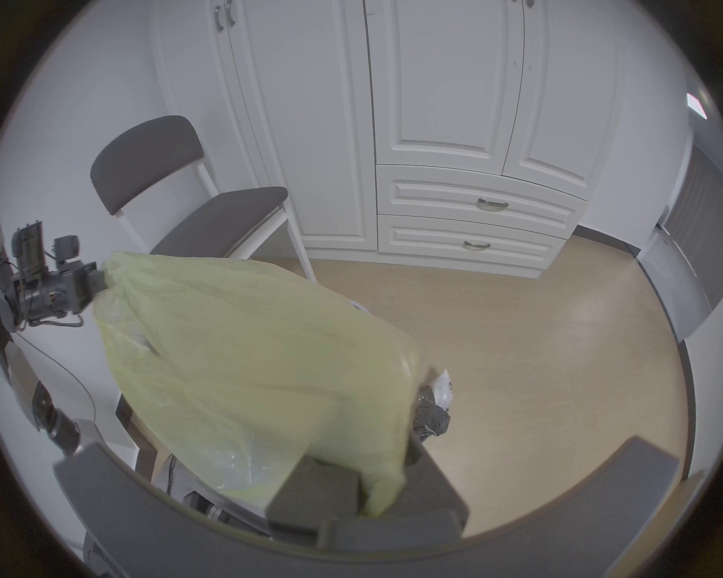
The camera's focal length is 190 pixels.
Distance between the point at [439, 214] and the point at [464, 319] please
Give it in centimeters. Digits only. 39.7
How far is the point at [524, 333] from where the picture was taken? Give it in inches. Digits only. 24.0
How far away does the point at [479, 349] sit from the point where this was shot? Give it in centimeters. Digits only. 60.0
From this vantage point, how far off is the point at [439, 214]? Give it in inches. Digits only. 25.1
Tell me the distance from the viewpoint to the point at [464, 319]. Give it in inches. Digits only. 26.8
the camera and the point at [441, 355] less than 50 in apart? yep
